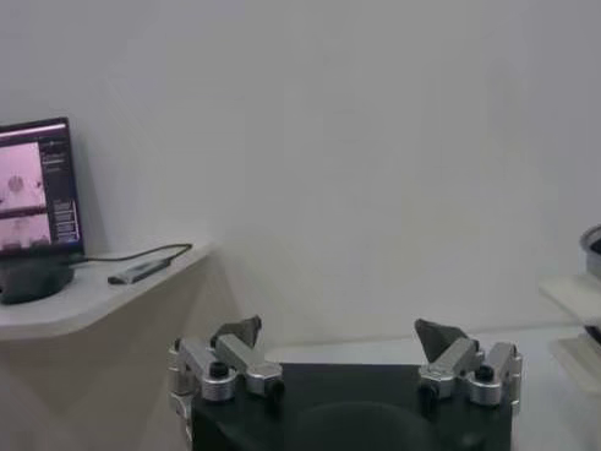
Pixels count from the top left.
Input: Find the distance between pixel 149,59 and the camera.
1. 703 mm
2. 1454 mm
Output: 1
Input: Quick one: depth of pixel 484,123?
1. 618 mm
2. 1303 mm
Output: 1
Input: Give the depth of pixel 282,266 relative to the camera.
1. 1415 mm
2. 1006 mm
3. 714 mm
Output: 3
